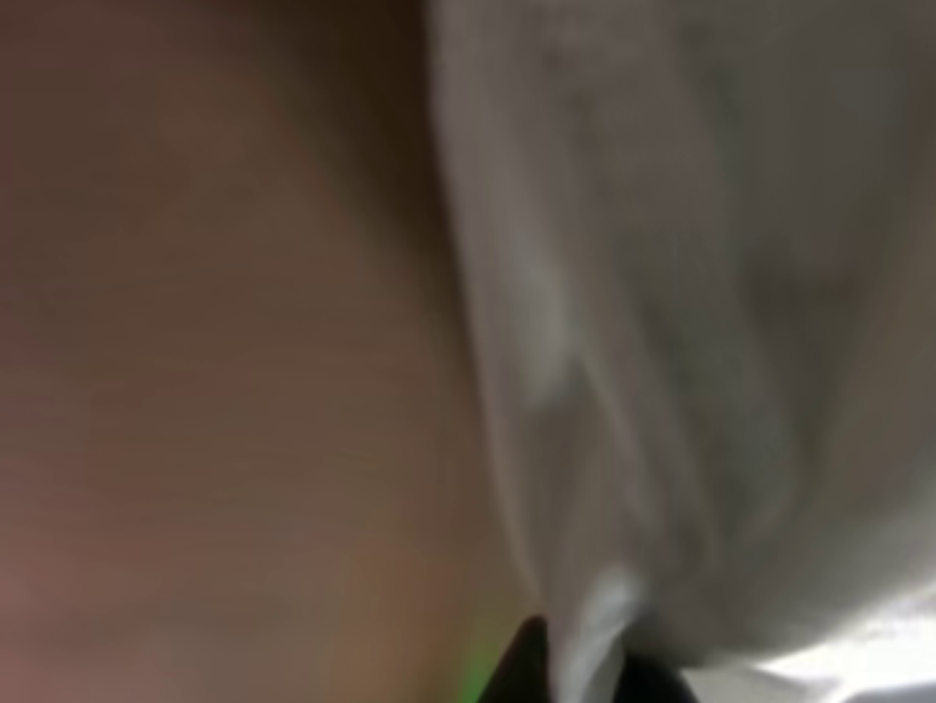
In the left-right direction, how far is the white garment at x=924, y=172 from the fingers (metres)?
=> Lining my fingers up with the white garment at x=924, y=172 takes a sideways move of 0.030 m right.
